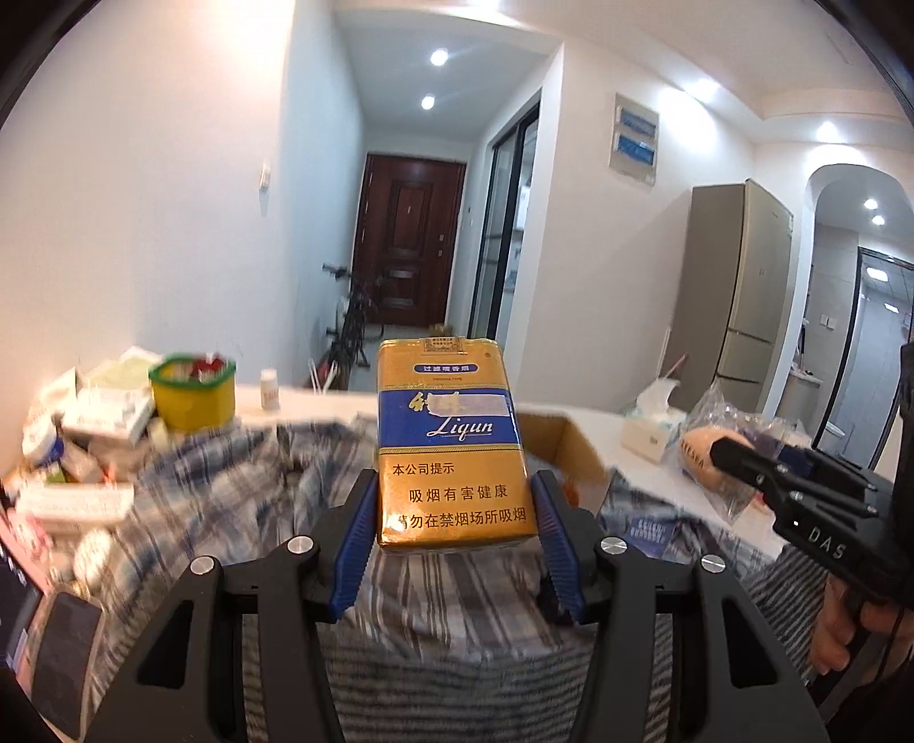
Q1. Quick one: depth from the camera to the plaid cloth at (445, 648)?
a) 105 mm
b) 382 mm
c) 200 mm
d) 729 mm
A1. c

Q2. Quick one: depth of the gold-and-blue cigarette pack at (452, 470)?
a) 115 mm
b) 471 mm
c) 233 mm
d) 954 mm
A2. a

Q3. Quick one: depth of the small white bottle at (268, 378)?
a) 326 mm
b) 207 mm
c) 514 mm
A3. c

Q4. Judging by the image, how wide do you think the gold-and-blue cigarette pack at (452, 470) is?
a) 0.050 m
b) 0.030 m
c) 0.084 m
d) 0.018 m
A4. a

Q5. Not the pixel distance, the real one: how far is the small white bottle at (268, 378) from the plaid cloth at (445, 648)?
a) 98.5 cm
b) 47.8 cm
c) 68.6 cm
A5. b

